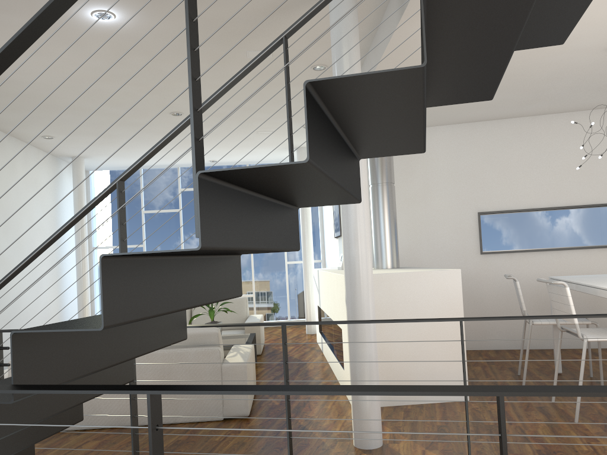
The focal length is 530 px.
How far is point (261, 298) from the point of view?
25.4ft

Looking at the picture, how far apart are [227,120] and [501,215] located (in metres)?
2.87

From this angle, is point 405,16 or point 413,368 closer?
point 405,16

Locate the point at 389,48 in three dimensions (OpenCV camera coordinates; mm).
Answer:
(518, -1160, 3156)

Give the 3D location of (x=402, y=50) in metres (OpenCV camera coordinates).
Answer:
(0.60, -1.16, 3.19)

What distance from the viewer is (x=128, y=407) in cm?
319

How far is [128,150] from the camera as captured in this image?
6.42m

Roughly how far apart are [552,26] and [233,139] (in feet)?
15.7

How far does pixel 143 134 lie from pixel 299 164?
5.00m

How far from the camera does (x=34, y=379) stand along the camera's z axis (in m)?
1.29

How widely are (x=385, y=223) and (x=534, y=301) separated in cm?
174

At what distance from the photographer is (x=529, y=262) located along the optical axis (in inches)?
195

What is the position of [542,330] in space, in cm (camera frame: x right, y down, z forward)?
(224, 84, 492)

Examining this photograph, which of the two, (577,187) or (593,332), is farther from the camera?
(577,187)

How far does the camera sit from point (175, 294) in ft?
5.00

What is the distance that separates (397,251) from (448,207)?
1011mm

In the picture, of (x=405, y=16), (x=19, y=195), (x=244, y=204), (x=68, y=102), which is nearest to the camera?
(x=244, y=204)

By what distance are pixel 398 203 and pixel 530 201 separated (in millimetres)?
1237

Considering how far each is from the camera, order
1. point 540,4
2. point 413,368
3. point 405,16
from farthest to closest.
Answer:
point 413,368
point 405,16
point 540,4

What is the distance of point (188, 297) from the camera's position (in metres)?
1.61

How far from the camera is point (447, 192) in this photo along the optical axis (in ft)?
16.9

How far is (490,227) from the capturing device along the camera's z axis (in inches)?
202

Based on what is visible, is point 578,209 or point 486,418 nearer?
point 486,418
